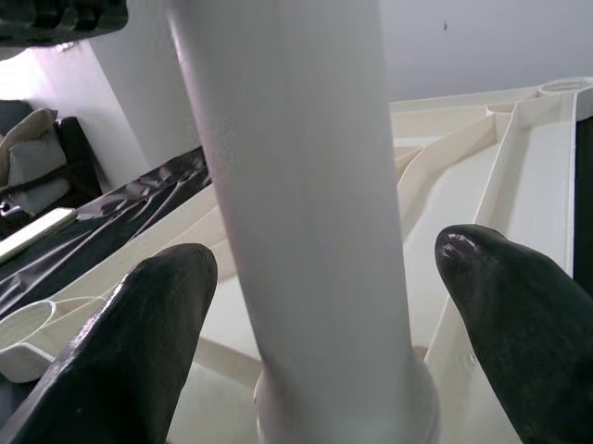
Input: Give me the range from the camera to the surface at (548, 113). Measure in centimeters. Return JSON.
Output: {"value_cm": 39.7}
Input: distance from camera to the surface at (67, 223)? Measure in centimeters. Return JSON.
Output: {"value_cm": 54.3}
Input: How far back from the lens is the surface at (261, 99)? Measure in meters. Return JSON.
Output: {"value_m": 0.070}
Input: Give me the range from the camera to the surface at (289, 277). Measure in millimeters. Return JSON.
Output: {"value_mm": 82}
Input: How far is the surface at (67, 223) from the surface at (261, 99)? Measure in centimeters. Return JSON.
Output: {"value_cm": 57.7}
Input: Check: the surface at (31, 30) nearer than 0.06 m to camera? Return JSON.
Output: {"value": false}
